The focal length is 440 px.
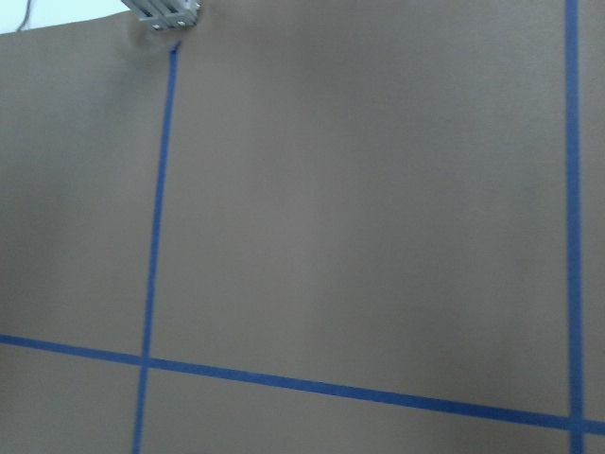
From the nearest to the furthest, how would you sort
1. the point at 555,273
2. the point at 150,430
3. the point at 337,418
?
1. the point at 555,273
2. the point at 337,418
3. the point at 150,430

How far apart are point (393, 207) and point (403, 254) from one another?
0.144 ft

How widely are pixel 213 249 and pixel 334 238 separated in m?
0.13

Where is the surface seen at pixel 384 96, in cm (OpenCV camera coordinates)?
(7.7, -12.3, 41.6)

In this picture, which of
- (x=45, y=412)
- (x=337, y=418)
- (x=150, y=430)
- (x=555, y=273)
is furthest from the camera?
(x=45, y=412)

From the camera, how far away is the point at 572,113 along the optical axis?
36.2 cm

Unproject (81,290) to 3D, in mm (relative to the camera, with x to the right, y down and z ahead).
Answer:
(-251, 74, 494)

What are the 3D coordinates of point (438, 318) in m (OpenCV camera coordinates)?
(0.114, 0.079, 0.371)

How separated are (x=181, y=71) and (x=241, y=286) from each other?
0.834ft

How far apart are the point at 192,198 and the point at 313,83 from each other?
6.83 inches

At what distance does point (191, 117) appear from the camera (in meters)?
0.48

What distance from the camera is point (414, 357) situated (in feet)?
1.22

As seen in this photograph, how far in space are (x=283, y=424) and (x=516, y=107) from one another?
349 millimetres

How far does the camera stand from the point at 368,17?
43.3 centimetres

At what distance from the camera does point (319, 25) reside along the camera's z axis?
0.45 metres

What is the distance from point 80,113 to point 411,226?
0.42 metres

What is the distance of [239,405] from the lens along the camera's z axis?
415 millimetres

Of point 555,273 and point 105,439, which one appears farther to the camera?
point 105,439

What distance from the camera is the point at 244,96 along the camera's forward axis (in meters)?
0.46

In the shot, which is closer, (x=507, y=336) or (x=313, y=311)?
(x=507, y=336)

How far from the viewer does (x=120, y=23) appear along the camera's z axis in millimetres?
533

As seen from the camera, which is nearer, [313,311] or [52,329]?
[313,311]

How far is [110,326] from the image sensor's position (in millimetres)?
474
